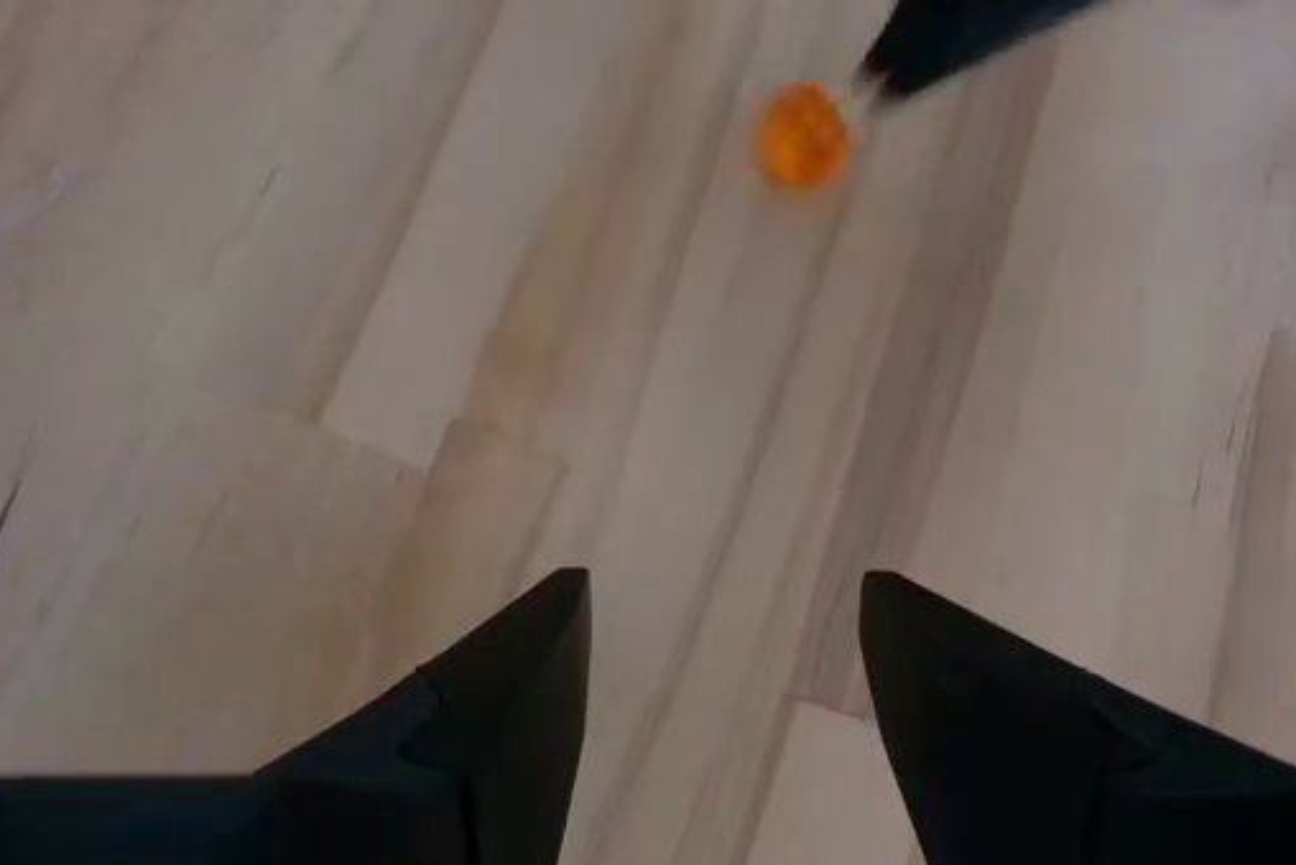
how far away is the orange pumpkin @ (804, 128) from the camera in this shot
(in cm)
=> about 20 centimetres
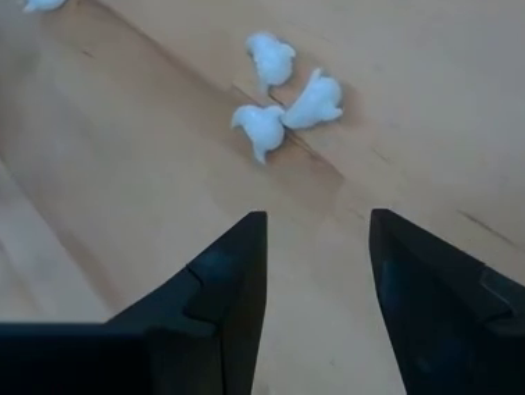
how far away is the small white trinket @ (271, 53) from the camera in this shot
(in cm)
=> about 19 centimetres
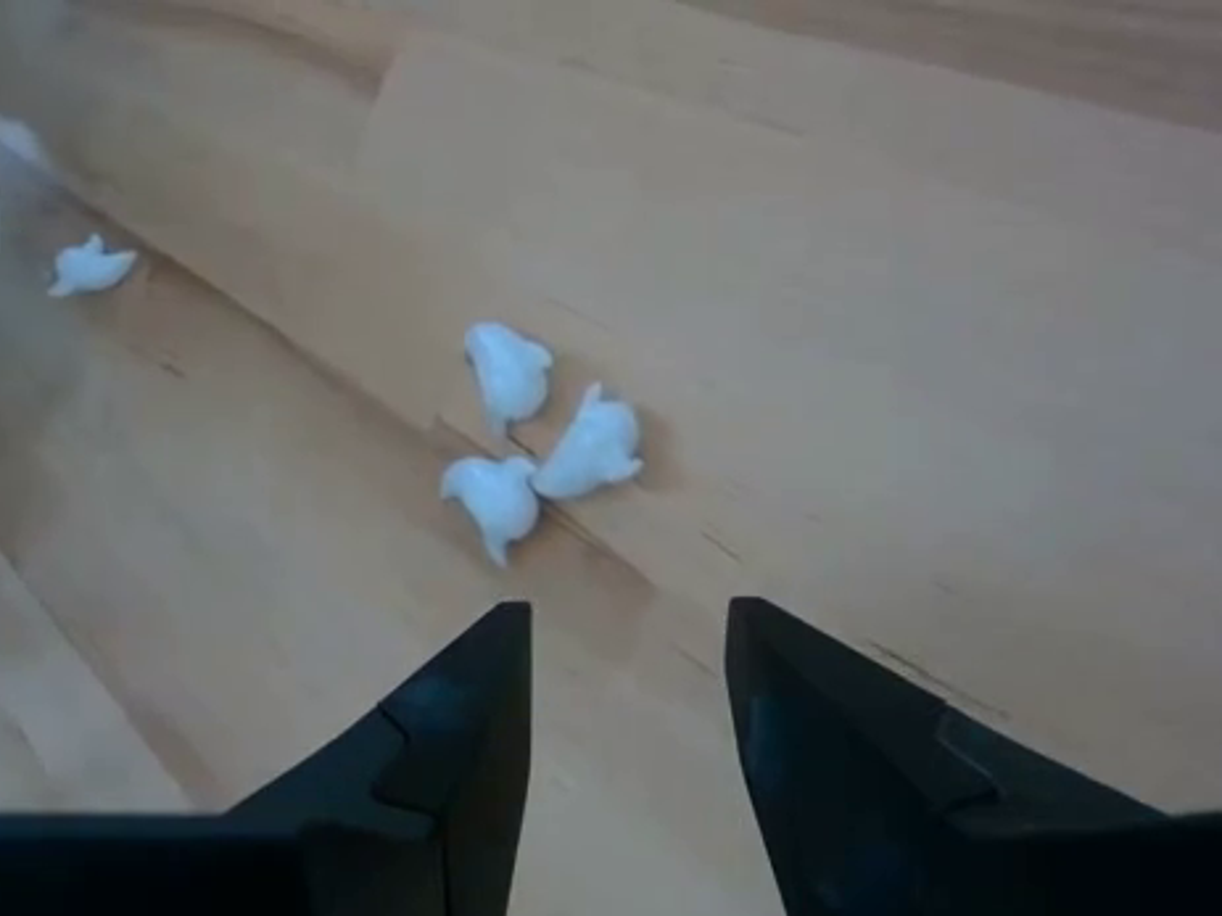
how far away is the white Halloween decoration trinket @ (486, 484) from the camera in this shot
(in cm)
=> about 19 centimetres
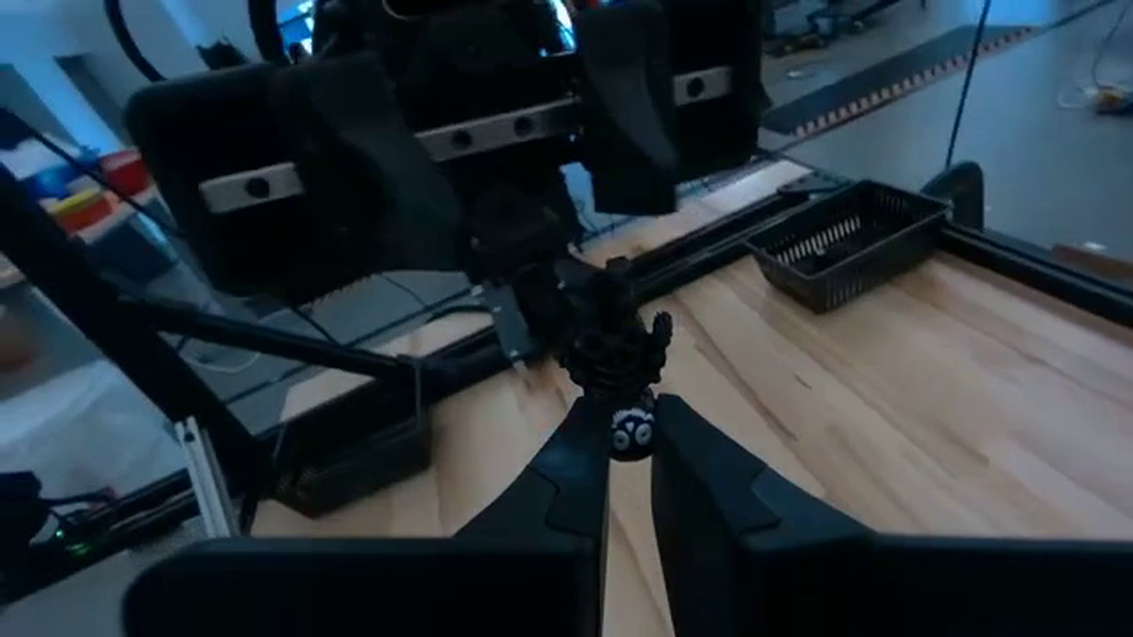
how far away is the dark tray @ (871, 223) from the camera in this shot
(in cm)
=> about 60 centimetres
